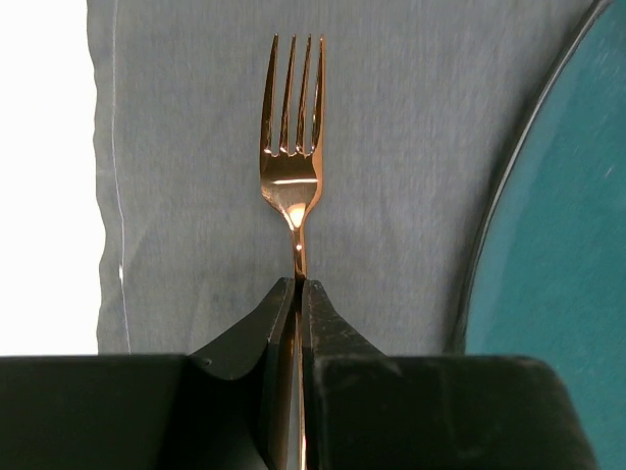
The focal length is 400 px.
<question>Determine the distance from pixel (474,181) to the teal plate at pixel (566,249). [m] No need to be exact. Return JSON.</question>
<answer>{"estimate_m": 0.04}</answer>
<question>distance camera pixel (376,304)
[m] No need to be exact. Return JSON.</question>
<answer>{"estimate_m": 0.16}</answer>
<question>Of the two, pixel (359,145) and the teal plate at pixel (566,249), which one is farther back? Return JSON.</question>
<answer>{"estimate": "pixel (359,145)"}</answer>
